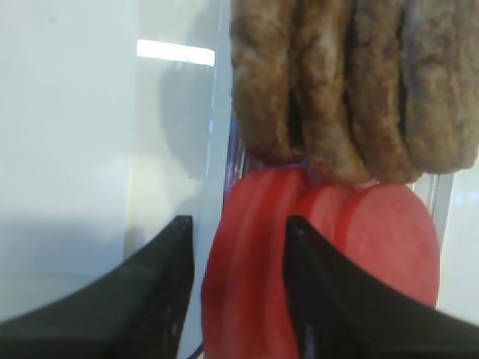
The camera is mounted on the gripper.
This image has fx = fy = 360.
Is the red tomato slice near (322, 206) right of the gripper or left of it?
Pretty sure it's right.
